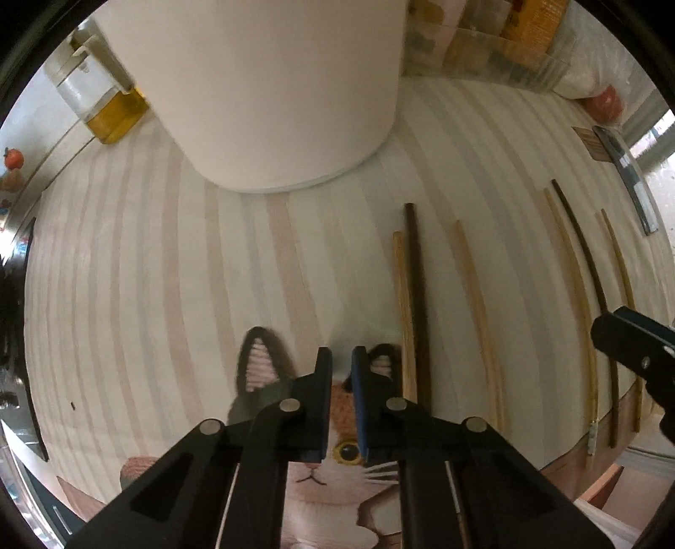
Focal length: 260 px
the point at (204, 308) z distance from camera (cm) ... 13.5
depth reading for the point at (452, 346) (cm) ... 12.4
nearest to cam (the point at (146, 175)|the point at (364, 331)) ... point at (364, 331)
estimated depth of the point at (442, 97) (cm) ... 16.1
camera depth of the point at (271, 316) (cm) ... 13.2
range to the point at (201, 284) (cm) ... 13.8
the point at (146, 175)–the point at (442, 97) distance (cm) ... 26.0
